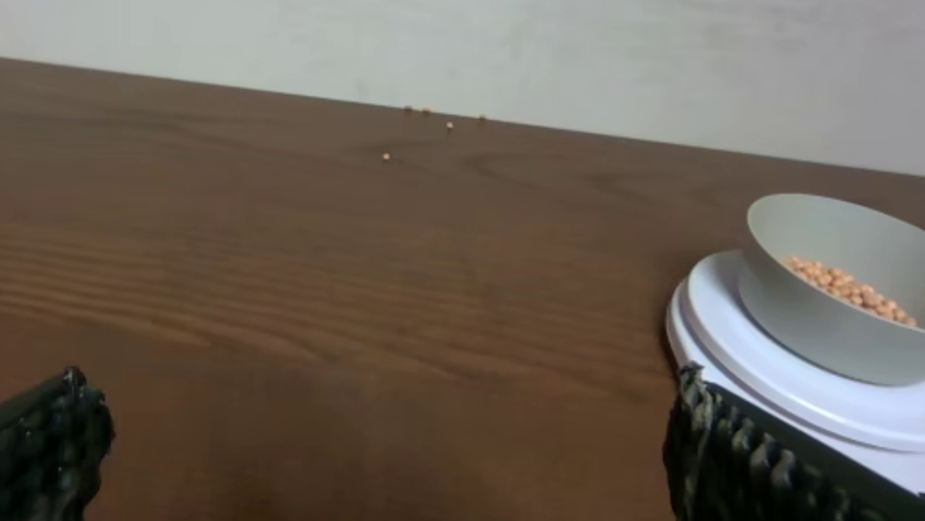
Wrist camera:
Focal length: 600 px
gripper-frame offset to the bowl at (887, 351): 0.225 metres right, 0.107 metres down, 0.141 metres forward
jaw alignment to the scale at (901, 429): 0.237 metres right, 0.144 metres down
